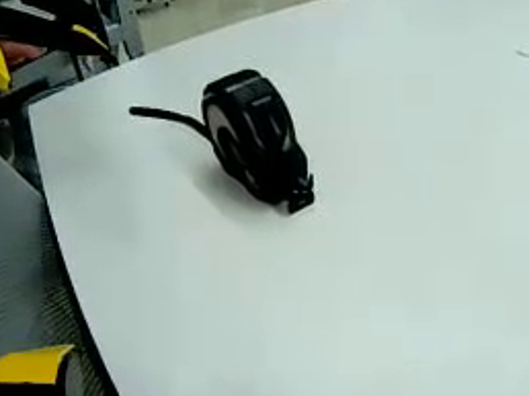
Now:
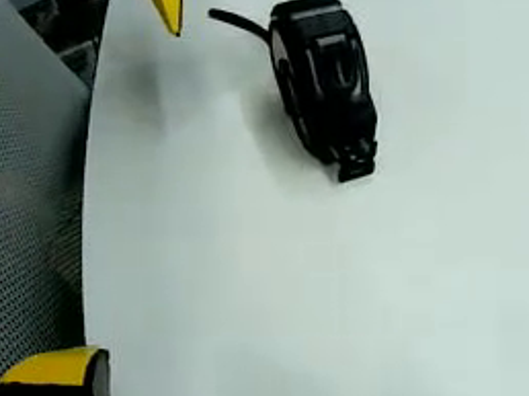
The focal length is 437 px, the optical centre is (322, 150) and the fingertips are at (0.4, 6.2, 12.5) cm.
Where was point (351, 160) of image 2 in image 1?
[295, 194]
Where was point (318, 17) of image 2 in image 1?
[247, 86]
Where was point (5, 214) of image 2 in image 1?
out of view
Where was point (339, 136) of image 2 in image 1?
[281, 178]
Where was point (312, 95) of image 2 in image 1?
[254, 149]
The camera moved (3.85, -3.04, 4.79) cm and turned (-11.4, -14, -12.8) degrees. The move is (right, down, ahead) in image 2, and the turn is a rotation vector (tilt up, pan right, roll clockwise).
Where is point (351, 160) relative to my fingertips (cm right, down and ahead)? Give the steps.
Match in image 1: (295, 194)
Lens distortion: small
With the camera's turn undone = (295, 194) rotated by (11.4, 14, 12.8) degrees = (403, 112)
Parallax in x = 403 - 351 = 52 px
Pixels from centre = 403 - 322 = 81 px
Depth = (focal length * move right - pixels from centre * move ahead) / parallax = (437 * 3.85 - 81 * 4.79) / 52 = (1682.45 - 387.99) / 52 = 1294.46 / 52 = 24.9 cm
Right of the camera = (x - centre x) * depth / focal length = (351 - 322) * 24.9 / 437 = 1.7 cm
Down from the camera = (y - centre y) * depth / focal length = (160 - 150) * 24.9 / 437 = 0.6 cm
Offset = (right, down, depth) - fingertips = (1.7, 0.6, 24.9) - (0.4, 6.2, 12.5) = (1.3, -5.6, 12.4) cm
Is that point where the fingertips would close? no
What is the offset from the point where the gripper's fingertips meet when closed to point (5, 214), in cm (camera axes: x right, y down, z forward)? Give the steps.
Match in image 1: out of view, so can't triangulate
Depth: about 21.0 cm
Right of the camera: about -19.1 cm
Down from the camera: about 3.8 cm
Offset = (right, down, depth) - fingertips = (-19.1, 3.8, 21.0) - (0.4, 6.2, 12.5) = (-19.5, -2.4, 8.5) cm
Is that point where the fingertips would close? no
